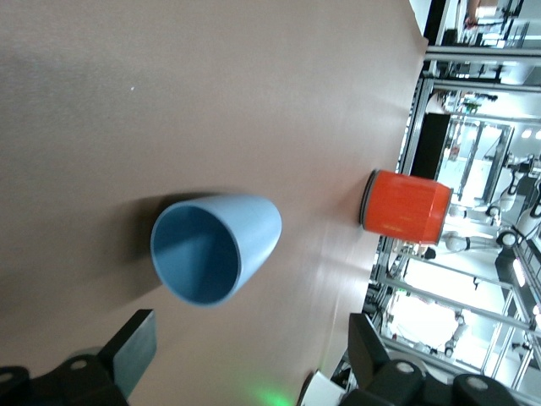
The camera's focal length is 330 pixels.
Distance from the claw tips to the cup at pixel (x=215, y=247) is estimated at 0.129 m.
